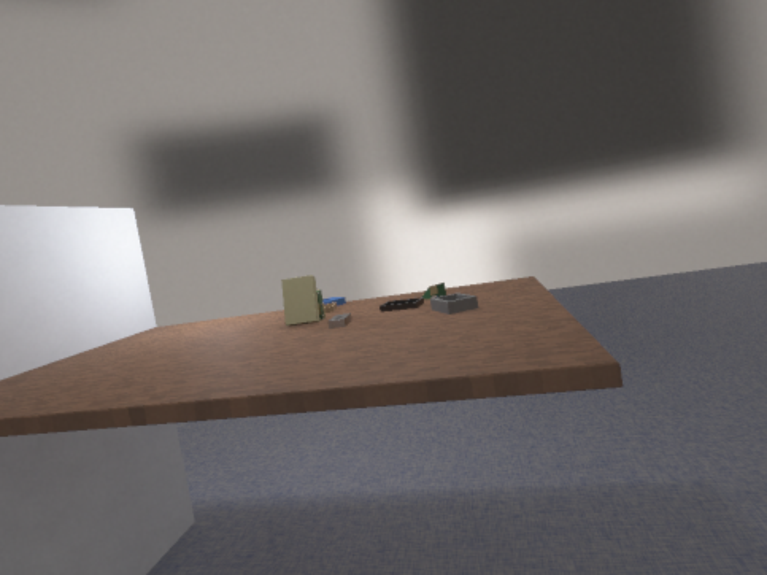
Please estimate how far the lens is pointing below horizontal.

6°

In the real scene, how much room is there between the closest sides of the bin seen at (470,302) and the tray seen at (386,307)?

6 centimeters

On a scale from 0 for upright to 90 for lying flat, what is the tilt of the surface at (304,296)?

16°

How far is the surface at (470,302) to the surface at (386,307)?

23 centimeters

